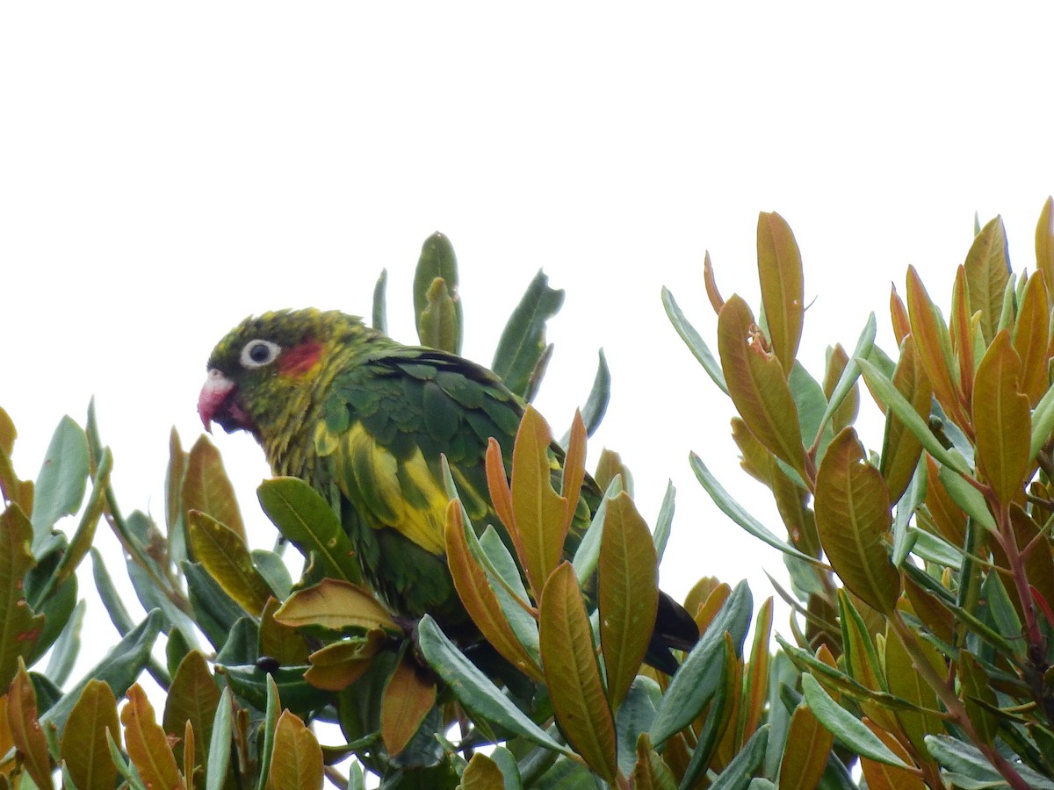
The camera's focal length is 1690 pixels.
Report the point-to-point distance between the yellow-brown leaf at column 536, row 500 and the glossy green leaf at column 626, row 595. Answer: 4.2 cm
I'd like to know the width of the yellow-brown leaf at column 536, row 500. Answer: 1.7 cm
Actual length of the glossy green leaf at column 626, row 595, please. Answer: 6.8 cm
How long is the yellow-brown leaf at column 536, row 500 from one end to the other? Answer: 6.1 cm
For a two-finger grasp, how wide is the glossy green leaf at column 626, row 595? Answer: 1.9 cm
